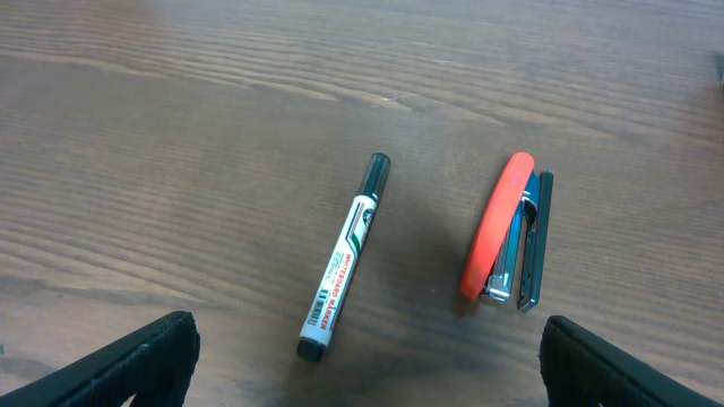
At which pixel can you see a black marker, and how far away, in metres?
(343,260), 0.209 metres

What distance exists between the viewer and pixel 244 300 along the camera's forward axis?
0.695 feet

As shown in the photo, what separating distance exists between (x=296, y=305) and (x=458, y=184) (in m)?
0.134

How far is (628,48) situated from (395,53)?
0.218 metres

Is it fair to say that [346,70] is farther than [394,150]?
Yes

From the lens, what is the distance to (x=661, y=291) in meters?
0.213

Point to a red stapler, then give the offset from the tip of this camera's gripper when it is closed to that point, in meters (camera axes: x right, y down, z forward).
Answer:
[506, 240], offset (0.084, -0.012, 0.120)

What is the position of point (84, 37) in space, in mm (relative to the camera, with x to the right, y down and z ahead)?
(-273, -162, 353)

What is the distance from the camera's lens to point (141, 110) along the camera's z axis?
0.977ft

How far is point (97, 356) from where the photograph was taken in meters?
0.069

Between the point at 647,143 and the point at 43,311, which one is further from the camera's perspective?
the point at 647,143

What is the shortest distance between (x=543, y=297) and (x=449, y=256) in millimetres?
58

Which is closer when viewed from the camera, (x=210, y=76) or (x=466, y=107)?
(x=466, y=107)

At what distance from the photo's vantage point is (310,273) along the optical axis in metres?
0.221

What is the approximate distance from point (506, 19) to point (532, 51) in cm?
5.2

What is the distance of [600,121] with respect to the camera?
0.944ft

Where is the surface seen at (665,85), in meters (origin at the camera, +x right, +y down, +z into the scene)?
(0.257, -0.101, 0.310)

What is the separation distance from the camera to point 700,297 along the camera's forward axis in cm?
21.1

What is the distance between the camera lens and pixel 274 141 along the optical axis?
0.912ft
